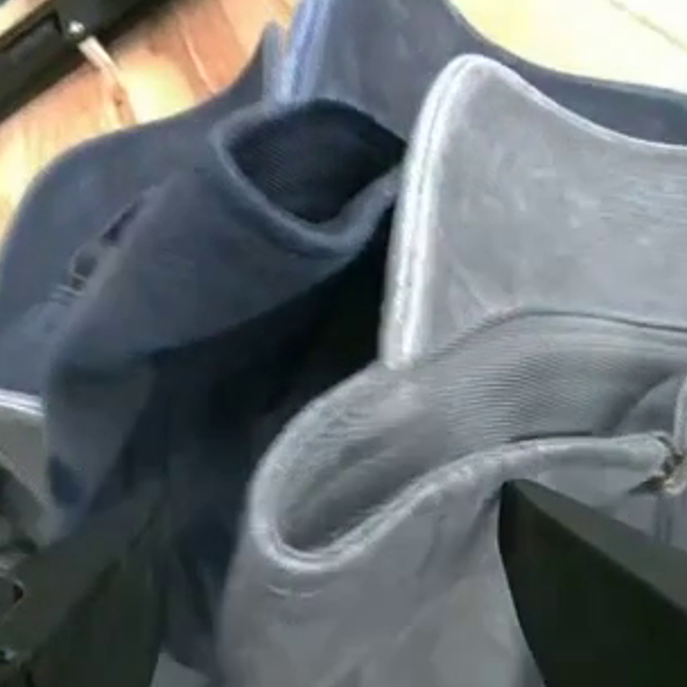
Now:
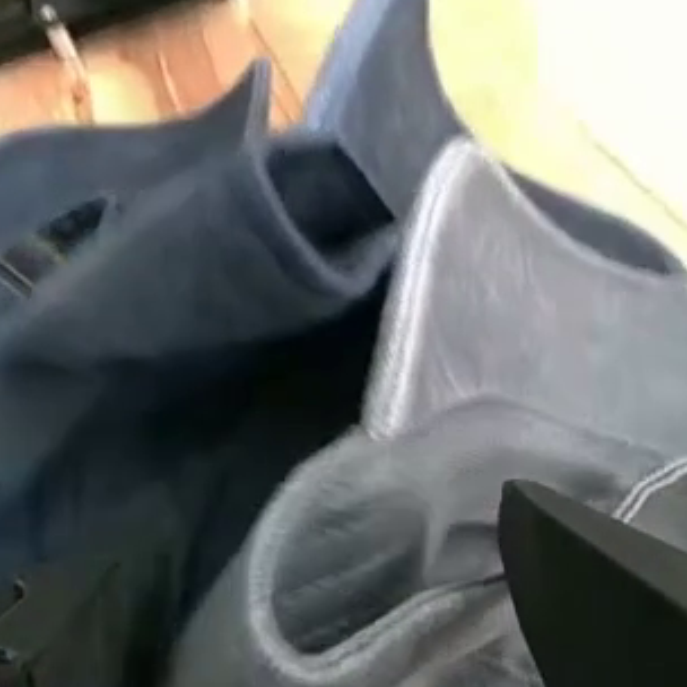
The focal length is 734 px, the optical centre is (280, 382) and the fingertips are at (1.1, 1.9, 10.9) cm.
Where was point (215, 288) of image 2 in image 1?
[216, 274]
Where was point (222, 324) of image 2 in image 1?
[233, 305]
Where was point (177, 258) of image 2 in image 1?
[179, 262]
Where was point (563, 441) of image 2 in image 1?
[612, 335]
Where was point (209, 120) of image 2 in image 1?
[236, 94]
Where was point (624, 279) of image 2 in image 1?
[673, 156]
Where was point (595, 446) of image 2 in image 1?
[649, 333]
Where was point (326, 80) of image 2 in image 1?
[295, 39]
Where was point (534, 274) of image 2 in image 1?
[567, 174]
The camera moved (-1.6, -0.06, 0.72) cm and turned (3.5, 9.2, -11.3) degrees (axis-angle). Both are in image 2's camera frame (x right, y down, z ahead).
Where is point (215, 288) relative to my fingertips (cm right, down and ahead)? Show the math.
Match in image 1: (216, 274)
Lens distortion: small
With the camera's turn undone = (216, 274) rotated by (-3.5, -9.2, 11.3) degrees = (115, 295)
Disparity in x = 115 - 215 = -100 px
Pixels from centre = 115 - 280 = -165 px
Depth = (focal length * move right - pixels from centre * move ahead) / disparity = (734 * (-1.6) - (-165) * 0.72) / (-100) = (-1174.4 - (-118.8)) / (-100) = -1055.6 / (-100) = 10.6 cm
Right of the camera = (x - centre x) * depth / focal length = (215 - 280) * 10.6 / 734 = -0.9 cm
Down from the camera = (y - centre y) * depth / focal length = (288 - 382) * 10.6 / 734 = -1.4 cm
Offset = (right, down, depth) - fingertips = (-0.9, -1.4, 10.6) - (1.1, 1.9, 10.9) = (-2.0, -3.3, -0.3) cm
Between the fingers? no
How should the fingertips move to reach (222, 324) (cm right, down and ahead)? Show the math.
Match in image 1: (233, 305)
Lens distortion: small
With the camera's turn undone = (233, 305) rotated by (-3.5, -9.2, 11.3) degrees = (126, 329)
Disparity in x = 126 - 222 = -96 px
Pixels from centre = 126 - 280 = -154 px
Depth = (focal length * move right - pixels from centre * move ahead) / disparity = (734 * (-1.6) - (-154) * 0.72) / (-96) = (-1174.4 - (-110.88)) / (-96) = -1063.52 / (-96) = 11.1 cm
Right of the camera = (x - centre x) * depth / focal length = (222 - 280) * 11.1 / 734 = -0.9 cm
Down from the camera = (y - centre y) * depth / focal length = (324 - 382) * 11.1 / 734 = -0.9 cm
Offset = (right, down, depth) - fingertips = (-0.9, -0.9, 11.1) - (1.1, 1.9, 10.9) = (-2.0, -2.8, 0.2) cm
Between the fingers? no
